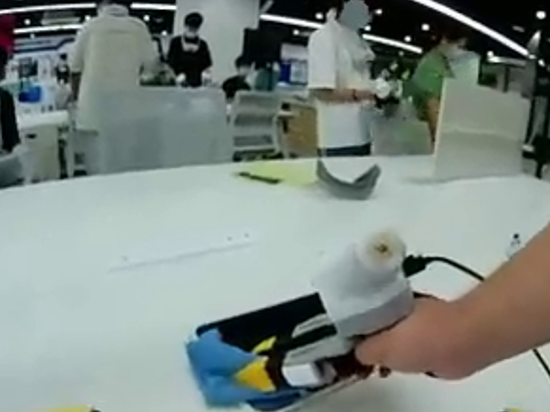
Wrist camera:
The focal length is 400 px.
In the real scene, the point at (390,116) and the point at (467,199) are separated by 0.76 m, point to point.
The z-distance from the camera to the point at (299,31) is 5.92 m.
The point at (390,116) appears at a camera distance of 1.81 m.
Comparing the point at (382,112) and the point at (269,246), the smaller distance from the camera belongs to the point at (269,246).
The distance from the camera to the point at (61,165) is 2.67 m.
Between the point at (467,199) and the point at (188,163), the more distant from the lens is the point at (188,163).
The point at (188,163) and the point at (61,165) sit about 1.86 m from each other.
